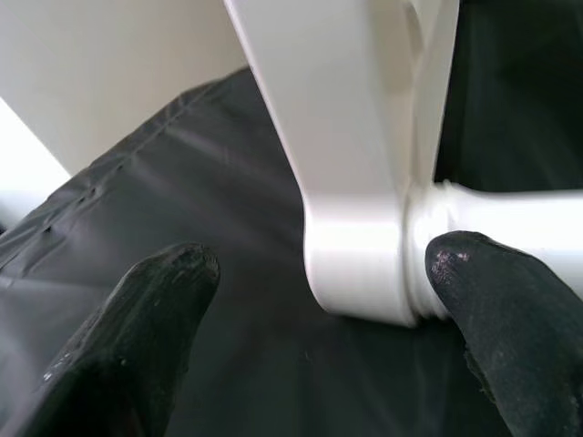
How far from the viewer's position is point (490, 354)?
73mm

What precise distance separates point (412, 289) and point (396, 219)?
0.073ft

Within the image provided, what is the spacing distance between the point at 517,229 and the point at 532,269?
0.038 meters

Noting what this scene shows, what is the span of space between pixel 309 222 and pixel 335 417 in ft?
0.200

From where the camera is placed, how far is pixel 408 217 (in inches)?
4.50

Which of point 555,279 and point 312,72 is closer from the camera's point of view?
point 555,279

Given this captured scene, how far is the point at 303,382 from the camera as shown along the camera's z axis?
11.9cm

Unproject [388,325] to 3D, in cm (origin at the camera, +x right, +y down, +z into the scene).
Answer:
(3.3, 3.9, 12.6)

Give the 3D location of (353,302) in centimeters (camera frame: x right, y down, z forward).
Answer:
(2.1, 3.1, 12.5)

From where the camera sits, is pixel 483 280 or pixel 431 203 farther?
pixel 431 203

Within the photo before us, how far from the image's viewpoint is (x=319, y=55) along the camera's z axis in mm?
94

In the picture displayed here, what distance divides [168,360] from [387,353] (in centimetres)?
7.4

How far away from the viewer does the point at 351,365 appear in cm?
12.0

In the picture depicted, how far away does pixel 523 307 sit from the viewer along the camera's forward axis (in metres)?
0.067

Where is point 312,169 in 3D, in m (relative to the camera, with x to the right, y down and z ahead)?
(0.007, -0.013, 0.117)

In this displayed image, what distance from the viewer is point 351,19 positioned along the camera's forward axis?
0.288 feet

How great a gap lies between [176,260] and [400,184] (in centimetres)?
6.8

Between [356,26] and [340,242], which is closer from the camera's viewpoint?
[356,26]

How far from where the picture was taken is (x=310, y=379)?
119 millimetres

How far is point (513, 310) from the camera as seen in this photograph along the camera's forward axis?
0.224 feet

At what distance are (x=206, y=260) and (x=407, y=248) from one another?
0.059 metres
